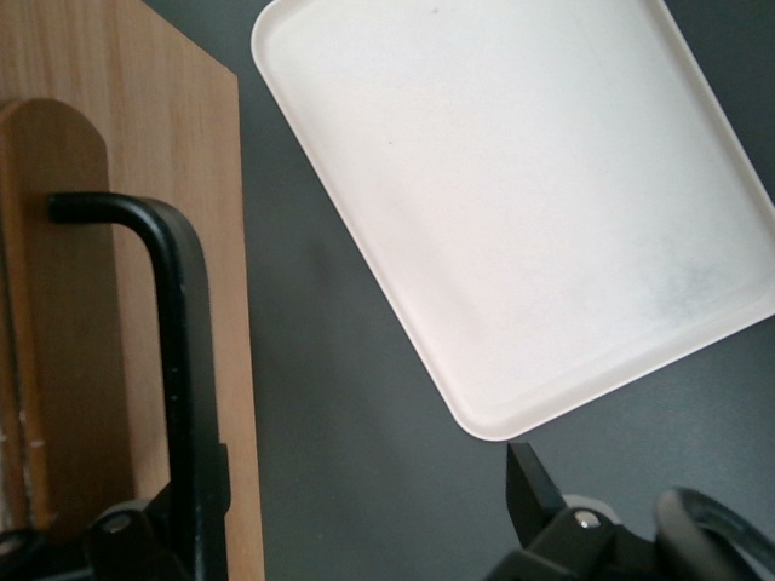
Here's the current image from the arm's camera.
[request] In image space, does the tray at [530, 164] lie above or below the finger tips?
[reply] above
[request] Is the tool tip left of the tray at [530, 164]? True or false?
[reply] true
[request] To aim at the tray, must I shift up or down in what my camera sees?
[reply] up
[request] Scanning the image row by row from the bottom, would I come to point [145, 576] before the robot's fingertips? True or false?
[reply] true
